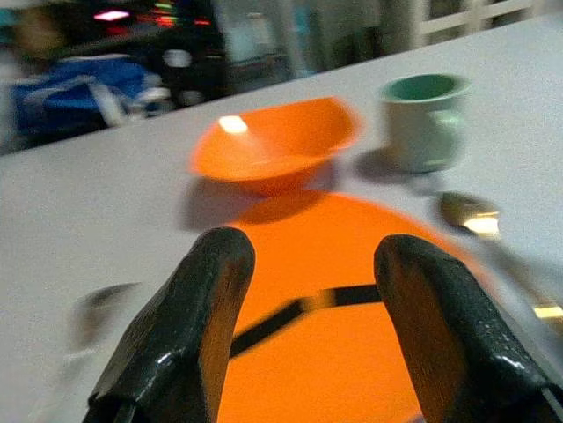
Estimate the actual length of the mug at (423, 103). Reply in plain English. Maybe 10.3 centimeters.
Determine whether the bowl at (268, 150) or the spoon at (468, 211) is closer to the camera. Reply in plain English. The spoon is the nearer one.
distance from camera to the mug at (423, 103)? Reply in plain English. The camera is 32.9 centimeters from the mug at (423, 103).
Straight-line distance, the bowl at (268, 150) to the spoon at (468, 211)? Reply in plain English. I get 25.0 centimeters.
